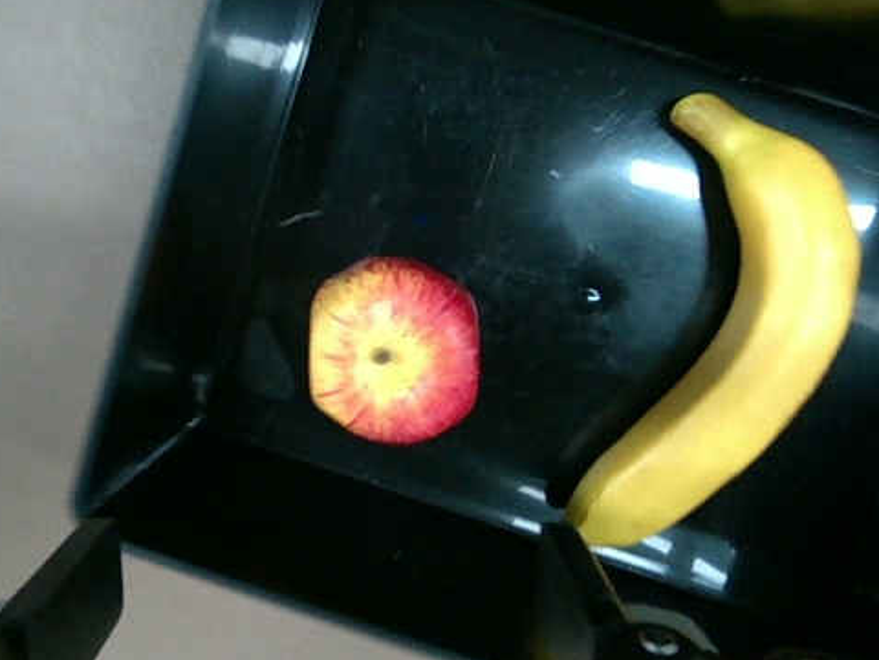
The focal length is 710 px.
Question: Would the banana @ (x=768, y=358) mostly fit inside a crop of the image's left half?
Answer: No

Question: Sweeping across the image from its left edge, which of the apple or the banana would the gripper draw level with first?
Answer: The apple

